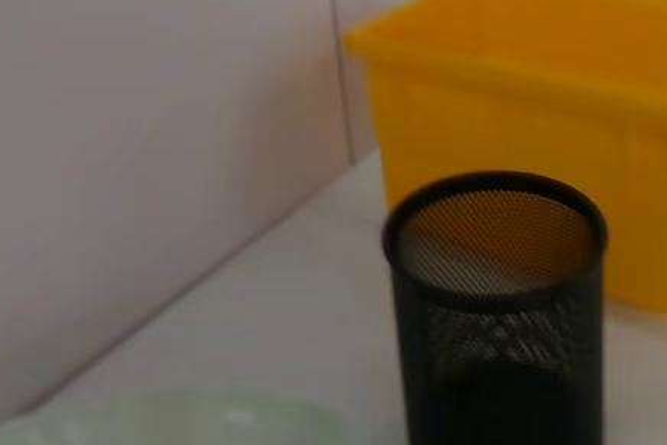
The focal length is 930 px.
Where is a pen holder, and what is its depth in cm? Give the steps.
Pixel: (496, 337)
Edges: (395, 315), (601, 315)
Apparent size = 601 - 395 = 206 px
True size ≈ 7.5 cm
Depth = focal length × true size / apparent size = 930 × 7.5 / 206 = 33.9 cm
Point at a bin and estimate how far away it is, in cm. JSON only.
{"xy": [605, 153], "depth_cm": 42.0}
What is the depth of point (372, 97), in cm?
49.5
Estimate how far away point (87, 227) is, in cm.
42.7
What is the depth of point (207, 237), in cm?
49.8
